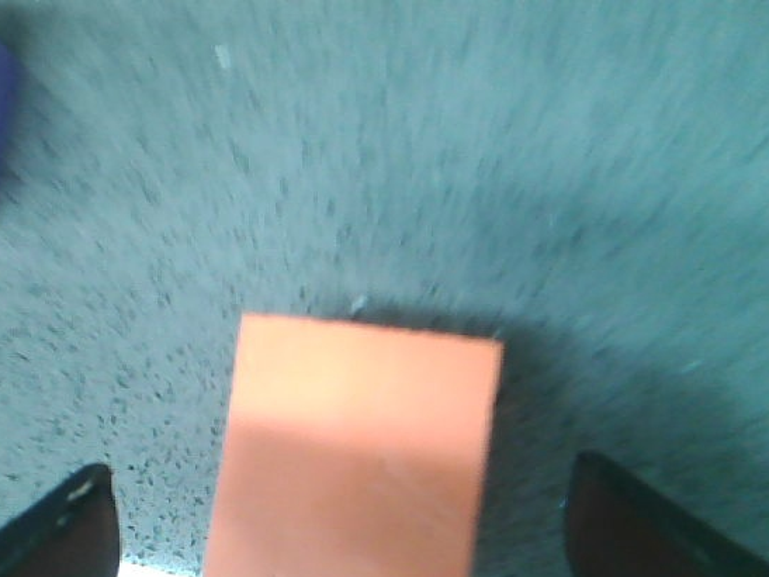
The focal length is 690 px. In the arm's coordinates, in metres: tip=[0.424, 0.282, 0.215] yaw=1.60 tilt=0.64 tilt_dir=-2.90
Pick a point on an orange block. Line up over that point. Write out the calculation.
Orange block: pixel (349, 491)
Spot straight below the gripper: (382, 510)
Error right in the image ≈ -0.007 m
Error up in the image ≈ 0.004 m
Image right, in the arm's axes = (cos(yaw), sin(yaw)) = (cos(1.60), sin(1.60)) = (-0.029, 1.000)
Image up, in the arm's axes = (-sin(yaw), cos(yaw)) = (-1.000, -0.029)
Move = error right × image right + error up × image up = -0.007 × (-0.029, 1.000) + 0.004 × (-1.000, -0.029) = (-0.004, -0.007) m
Target = tip + move = (0.424, 0.282) + (-0.004, -0.007) = (0.420, 0.275) m
Distance to move = √((-0.004)² + (-0.007)²) = 0.008 m
Lined up to begin with (within 0.02 m)? 0.008 < 0.02, so yes
